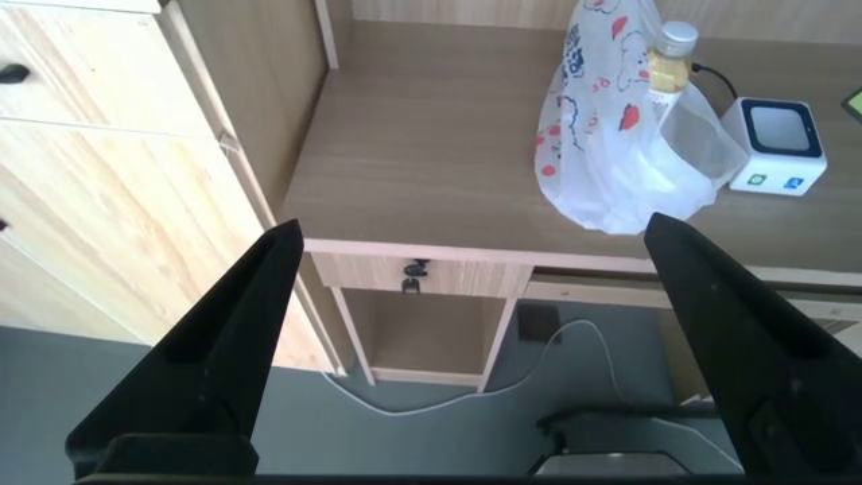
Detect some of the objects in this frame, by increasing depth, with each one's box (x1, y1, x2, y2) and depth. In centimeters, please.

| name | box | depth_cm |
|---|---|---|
| wooden drawer cabinet | [0, 7, 213, 137] | 40.5 |
| plastic bottle | [649, 22, 698, 125] | 47.8 |
| white plastic bag | [535, 0, 746, 234] | 49.4 |
| wooden drawer cabinet | [312, 253, 532, 298] | 60.7 |

